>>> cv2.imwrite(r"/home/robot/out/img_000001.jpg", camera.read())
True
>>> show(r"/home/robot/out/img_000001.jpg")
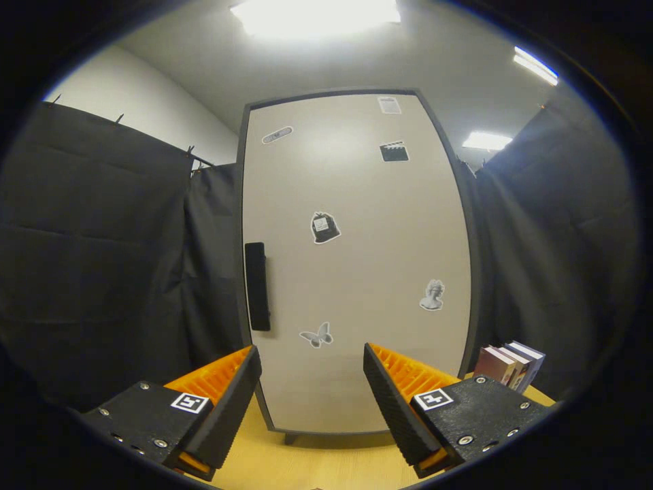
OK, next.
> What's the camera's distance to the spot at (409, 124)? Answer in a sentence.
Measured from the camera, the spot at (409, 124) is 31.1 cm away.
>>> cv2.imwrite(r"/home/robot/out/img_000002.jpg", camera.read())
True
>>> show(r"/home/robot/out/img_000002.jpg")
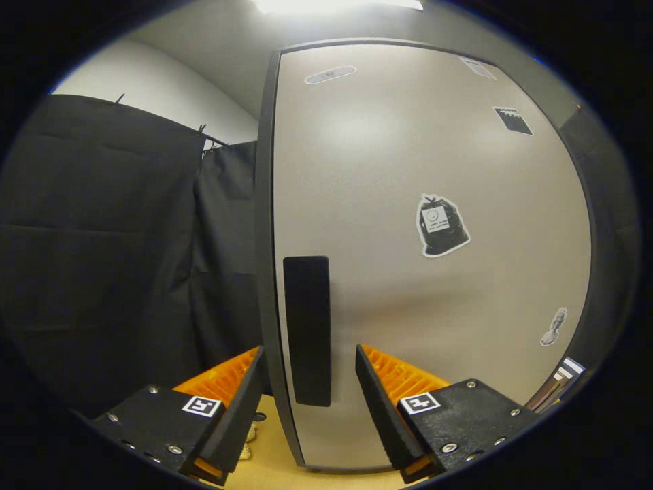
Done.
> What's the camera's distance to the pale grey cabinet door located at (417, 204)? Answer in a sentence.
The camera sees the pale grey cabinet door located at (417, 204) at a depth of 14.9 cm.
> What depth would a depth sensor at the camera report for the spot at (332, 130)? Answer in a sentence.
Measured from the camera, the spot at (332, 130) is 16.4 cm away.
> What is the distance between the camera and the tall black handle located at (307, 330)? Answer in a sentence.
Along the camera's viewing axis, the tall black handle located at (307, 330) is 14.4 cm out.
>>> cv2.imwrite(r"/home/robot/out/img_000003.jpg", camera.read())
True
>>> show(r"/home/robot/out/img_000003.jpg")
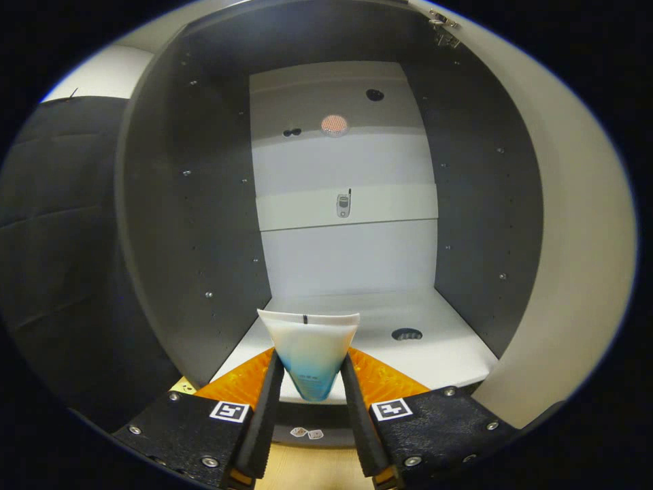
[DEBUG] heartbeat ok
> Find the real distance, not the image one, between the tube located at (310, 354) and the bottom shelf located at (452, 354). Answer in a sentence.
distance from the tube located at (310, 354) to the bottom shelf located at (452, 354) is roughly 22.5 cm
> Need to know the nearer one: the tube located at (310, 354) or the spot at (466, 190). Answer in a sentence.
In this photo, of the tube located at (310, 354) and the spot at (466, 190), the one closer to the camera is the tube located at (310, 354).
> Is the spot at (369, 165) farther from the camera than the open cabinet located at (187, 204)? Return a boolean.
True
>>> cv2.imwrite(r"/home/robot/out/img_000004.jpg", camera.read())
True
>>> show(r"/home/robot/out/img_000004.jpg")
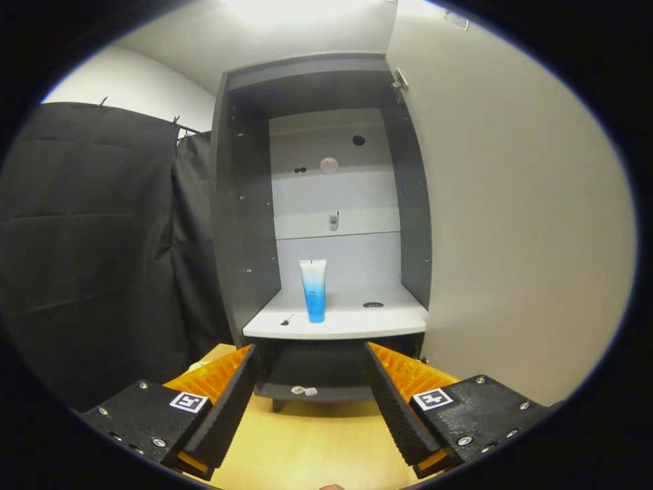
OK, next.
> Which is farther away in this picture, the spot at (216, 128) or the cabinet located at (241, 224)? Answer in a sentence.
From the camera's viewpoint, the farther of the spot at (216, 128) and the cabinet located at (241, 224) is the cabinet located at (241, 224).
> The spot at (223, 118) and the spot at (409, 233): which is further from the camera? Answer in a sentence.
Measured from the camera, the farther of the spot at (223, 118) and the spot at (409, 233) is the spot at (409, 233).
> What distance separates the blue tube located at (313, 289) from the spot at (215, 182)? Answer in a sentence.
The segment joining the blue tube located at (313, 289) and the spot at (215, 182) has a length of 26.3 cm.
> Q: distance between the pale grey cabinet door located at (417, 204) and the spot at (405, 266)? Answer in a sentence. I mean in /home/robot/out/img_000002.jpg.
The spot at (405, 266) lies at a distance from the pale grey cabinet door located at (417, 204) of about 5.2 cm.
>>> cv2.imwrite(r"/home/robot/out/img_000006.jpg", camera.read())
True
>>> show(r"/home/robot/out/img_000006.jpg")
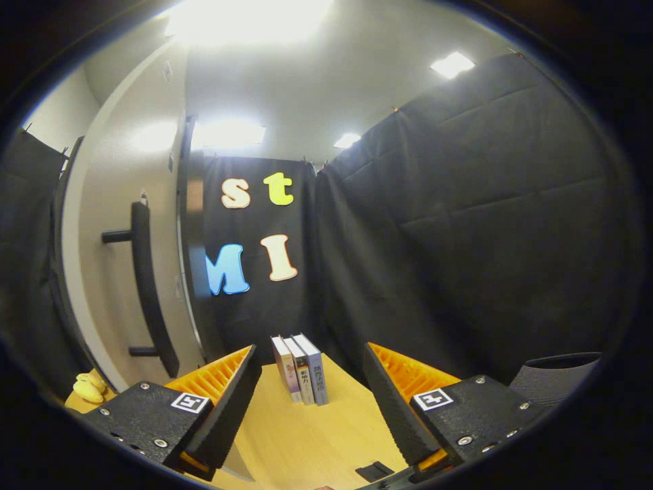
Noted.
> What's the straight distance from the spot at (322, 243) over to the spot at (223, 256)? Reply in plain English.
Straight-line distance, the spot at (322, 243) to the spot at (223, 256): 60.6 cm.
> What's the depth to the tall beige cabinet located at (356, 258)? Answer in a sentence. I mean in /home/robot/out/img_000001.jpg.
The tall beige cabinet located at (356, 258) is at a depth of 29.9 cm.
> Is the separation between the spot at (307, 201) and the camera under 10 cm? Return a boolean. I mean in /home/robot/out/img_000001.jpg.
False
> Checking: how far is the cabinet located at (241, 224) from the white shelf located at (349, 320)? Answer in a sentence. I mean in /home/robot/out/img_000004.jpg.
In the real scene, the cabinet located at (241, 224) and the white shelf located at (349, 320) are separated by 29.1 cm, point to point.
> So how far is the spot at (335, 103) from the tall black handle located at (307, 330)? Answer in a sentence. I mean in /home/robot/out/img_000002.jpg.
The straight-line distance between the spot at (335, 103) and the tall black handle located at (307, 330) is 22.1 cm.
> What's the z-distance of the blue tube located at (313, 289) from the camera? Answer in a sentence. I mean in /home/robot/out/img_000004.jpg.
The blue tube located at (313, 289) appears at a camera distance of 37.7 cm.
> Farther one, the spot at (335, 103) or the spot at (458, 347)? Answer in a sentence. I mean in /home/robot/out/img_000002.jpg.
For the spot at (335, 103) versus the spot at (458, 347), the deeper object is the spot at (335, 103).
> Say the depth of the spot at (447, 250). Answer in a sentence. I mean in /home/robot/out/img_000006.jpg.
From where the picture was taken, the spot at (447, 250) is about 65.2 cm away.
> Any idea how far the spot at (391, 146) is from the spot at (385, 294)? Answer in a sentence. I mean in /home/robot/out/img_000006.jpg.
distance from the spot at (391, 146) to the spot at (385, 294) is roughly 76.1 cm
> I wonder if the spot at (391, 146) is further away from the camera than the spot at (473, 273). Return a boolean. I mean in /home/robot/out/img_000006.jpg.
True
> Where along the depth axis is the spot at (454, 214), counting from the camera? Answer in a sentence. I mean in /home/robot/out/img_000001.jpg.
The spot at (454, 214) has a depth from the camera of 28.5 cm.
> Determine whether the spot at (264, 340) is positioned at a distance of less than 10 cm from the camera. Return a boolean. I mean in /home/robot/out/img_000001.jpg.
False
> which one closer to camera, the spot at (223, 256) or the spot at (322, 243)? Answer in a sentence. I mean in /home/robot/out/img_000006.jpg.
When the spot at (223, 256) and the spot at (322, 243) are compared by distance to the camera, the closer is the spot at (223, 256).
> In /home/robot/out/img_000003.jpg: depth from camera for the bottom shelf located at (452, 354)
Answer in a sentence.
Looking through the camera, the bottom shelf located at (452, 354) is about 21.8 cm away.
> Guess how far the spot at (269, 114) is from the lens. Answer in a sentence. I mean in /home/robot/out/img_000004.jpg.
The spot at (269, 114) appears at a camera distance of 55.2 cm.
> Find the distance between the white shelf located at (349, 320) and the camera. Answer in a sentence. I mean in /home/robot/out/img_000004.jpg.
Measured from the camera, the white shelf located at (349, 320) is 39.1 cm away.
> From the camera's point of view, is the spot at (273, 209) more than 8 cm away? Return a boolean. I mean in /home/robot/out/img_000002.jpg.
True
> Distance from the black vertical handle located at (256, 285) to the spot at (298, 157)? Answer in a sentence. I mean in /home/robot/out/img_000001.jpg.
The distance from the spot at (298, 157) to the black vertical handle located at (256, 285) is 23.5 cm.
